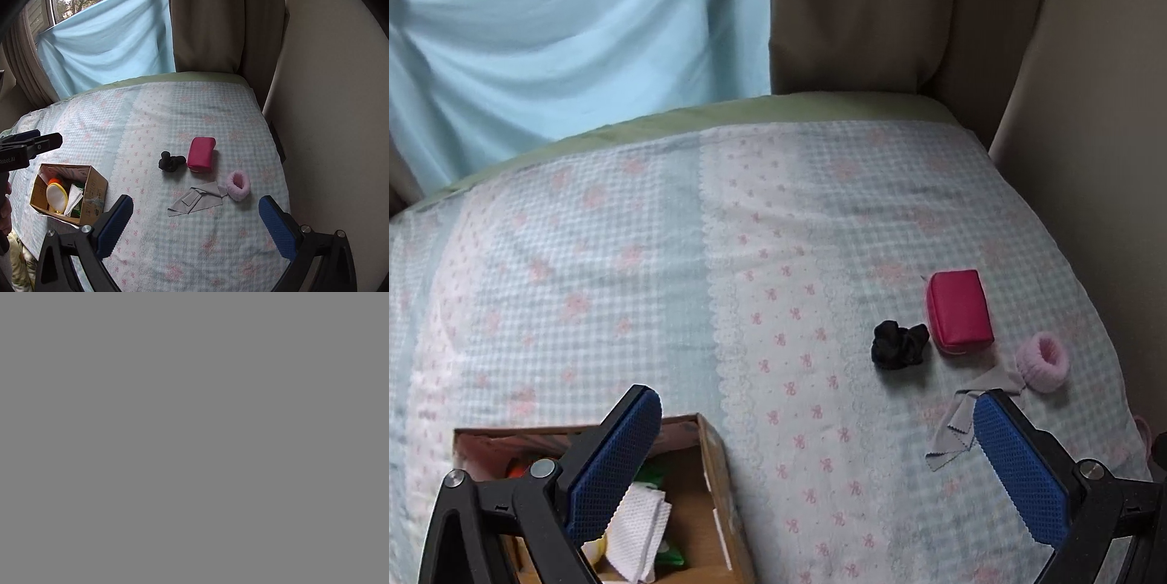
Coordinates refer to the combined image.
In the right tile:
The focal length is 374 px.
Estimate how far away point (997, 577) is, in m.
0.278
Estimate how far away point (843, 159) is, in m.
0.605
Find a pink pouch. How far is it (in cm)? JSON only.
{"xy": [959, 313], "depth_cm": 41.6}
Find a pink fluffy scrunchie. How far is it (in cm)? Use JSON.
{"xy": [1044, 362], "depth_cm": 37.7}
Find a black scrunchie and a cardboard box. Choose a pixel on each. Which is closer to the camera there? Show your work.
Black scrunchie: at (899, 343), depth ≈ 39.5 cm
Cardboard box: at (722, 495), depth ≈ 26.9 cm
Depths: 26.9 < 39.5
Closer to the camera: cardboard box
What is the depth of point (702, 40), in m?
0.761
